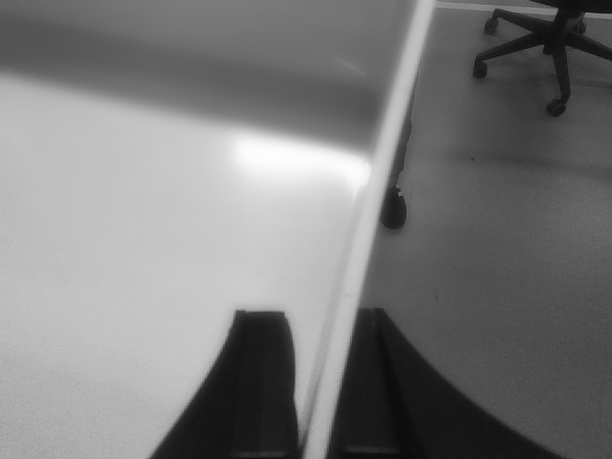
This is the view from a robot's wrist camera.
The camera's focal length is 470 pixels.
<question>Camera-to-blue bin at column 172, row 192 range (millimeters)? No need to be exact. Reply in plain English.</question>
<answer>203 mm from the camera.</answer>
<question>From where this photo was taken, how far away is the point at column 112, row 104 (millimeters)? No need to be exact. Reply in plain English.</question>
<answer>Maybe 213 mm.</answer>
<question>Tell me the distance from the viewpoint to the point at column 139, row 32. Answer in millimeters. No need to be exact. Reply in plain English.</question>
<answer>Depth: 220 mm.</answer>
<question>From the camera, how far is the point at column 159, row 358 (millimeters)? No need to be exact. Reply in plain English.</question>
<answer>Depth: 190 mm.</answer>
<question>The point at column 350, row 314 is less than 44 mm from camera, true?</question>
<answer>no</answer>
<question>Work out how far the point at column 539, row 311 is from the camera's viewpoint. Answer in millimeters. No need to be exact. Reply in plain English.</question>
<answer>1297 mm or so.</answer>
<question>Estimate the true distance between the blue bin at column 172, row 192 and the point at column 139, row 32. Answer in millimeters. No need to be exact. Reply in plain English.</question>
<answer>The distance is about 79 mm.</answer>
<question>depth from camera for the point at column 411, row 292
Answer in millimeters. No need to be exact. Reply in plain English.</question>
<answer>About 1327 mm.</answer>
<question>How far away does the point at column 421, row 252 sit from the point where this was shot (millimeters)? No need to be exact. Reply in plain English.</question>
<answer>It's 1395 mm away.</answer>
